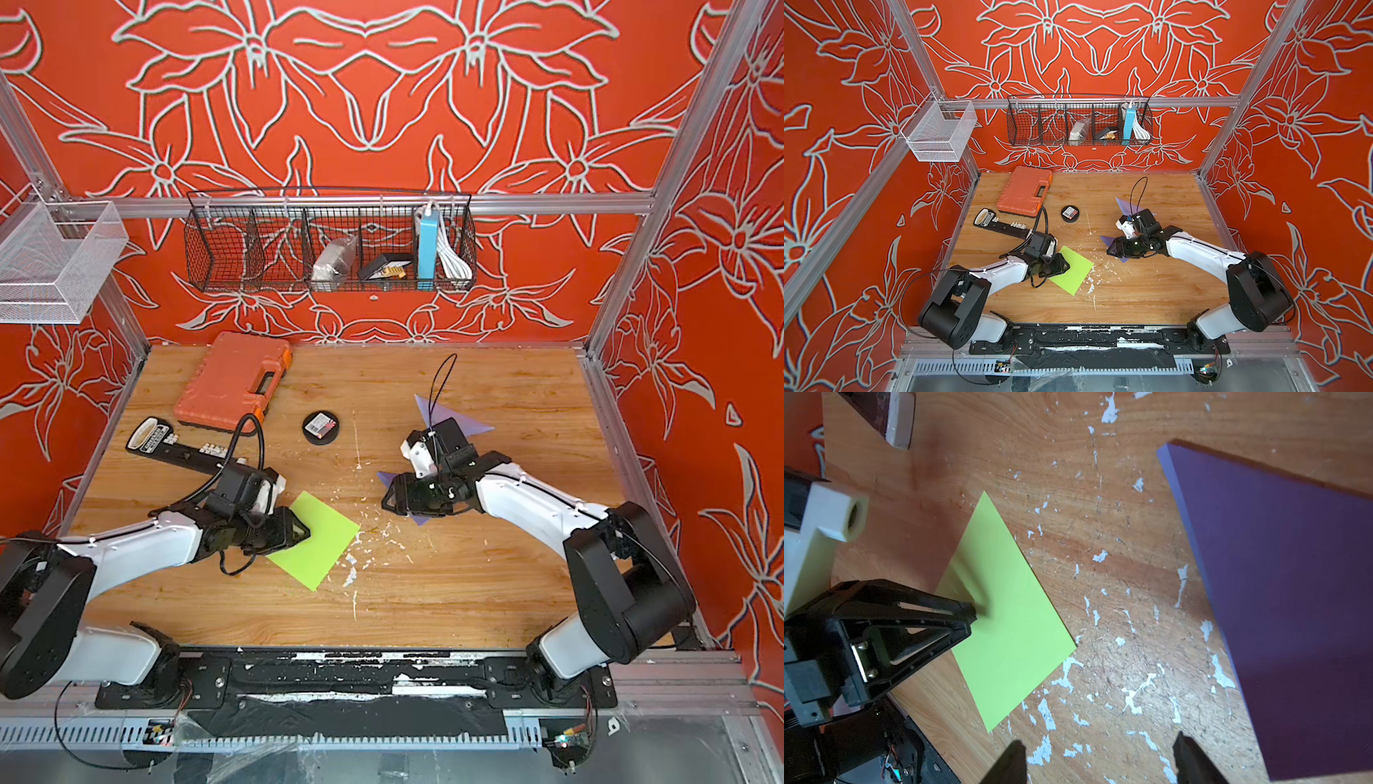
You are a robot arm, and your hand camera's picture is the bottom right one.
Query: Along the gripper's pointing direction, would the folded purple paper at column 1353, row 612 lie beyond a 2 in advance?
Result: no
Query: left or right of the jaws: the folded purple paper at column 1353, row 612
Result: right
